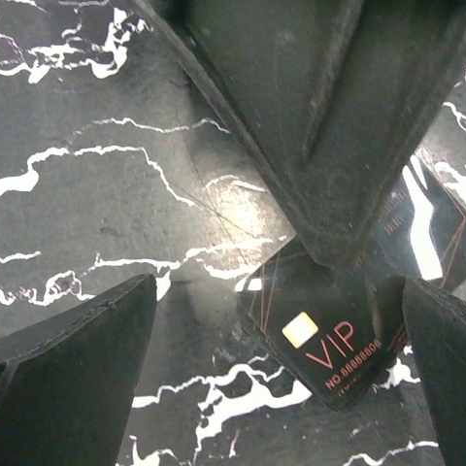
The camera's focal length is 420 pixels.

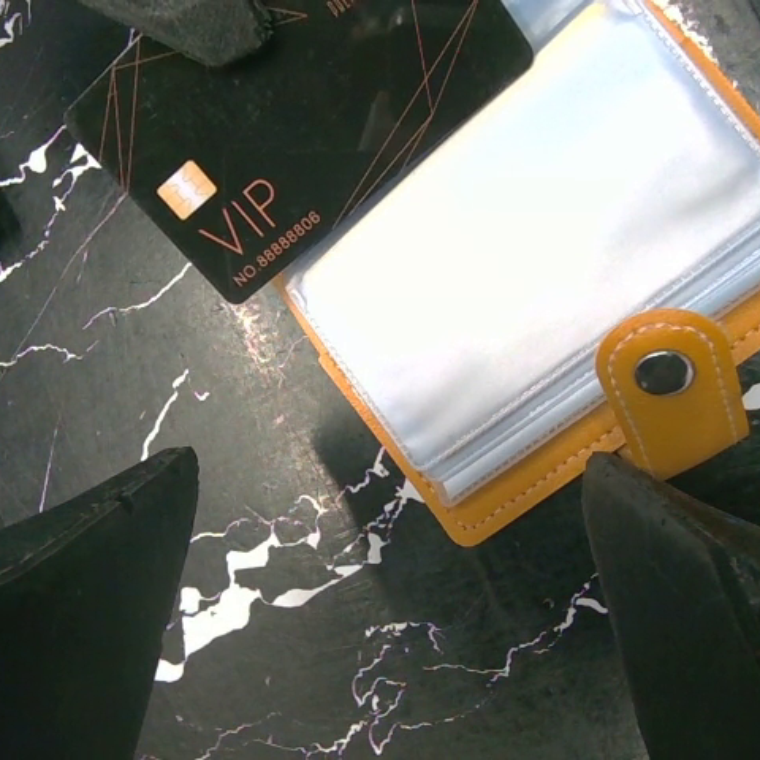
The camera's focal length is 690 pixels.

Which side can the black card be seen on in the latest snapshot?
Left.
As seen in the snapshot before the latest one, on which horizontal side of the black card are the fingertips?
Left.
